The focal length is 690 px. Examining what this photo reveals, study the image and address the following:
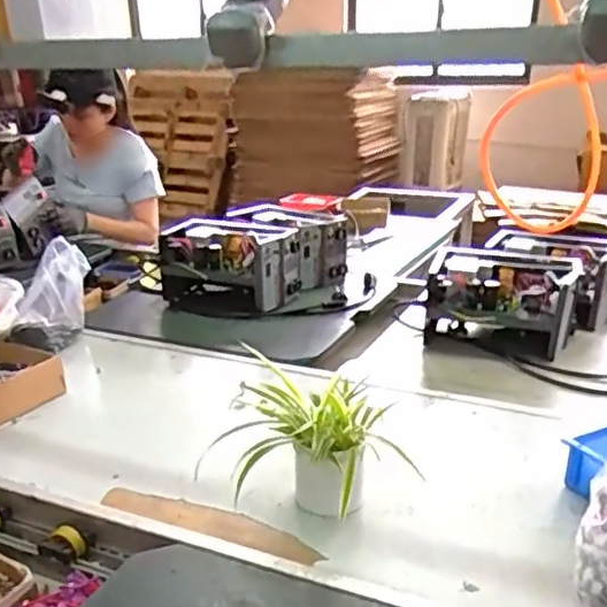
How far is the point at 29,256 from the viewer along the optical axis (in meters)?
2.102

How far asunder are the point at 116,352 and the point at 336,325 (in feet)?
1.577

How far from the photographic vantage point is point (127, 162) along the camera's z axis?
7.521 ft

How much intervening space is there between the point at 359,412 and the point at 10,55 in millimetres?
562

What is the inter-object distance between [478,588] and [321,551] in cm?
18.9

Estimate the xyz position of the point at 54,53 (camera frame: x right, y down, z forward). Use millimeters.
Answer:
(-247, -242, 732)

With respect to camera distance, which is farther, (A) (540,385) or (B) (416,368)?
(B) (416,368)

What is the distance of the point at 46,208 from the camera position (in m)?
2.235

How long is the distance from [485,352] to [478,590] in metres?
0.725

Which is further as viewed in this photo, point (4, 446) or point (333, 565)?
point (4, 446)

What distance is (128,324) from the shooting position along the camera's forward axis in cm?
163.7

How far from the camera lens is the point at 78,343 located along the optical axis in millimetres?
1492

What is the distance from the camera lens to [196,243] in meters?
1.697

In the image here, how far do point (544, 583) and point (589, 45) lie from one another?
0.548m

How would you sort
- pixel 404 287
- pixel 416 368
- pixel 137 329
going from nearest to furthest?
1. pixel 416 368
2. pixel 137 329
3. pixel 404 287

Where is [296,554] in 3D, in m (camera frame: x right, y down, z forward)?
(-0.009, 0.306, 0.805)

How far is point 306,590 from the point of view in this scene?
738 millimetres

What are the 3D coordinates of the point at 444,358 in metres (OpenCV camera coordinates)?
(0.287, 0.115, 1.410)

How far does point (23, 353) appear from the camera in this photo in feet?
4.458

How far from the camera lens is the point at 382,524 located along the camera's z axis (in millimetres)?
843

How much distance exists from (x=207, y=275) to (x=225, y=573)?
0.977m

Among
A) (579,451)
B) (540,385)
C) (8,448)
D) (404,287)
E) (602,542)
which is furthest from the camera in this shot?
(404,287)
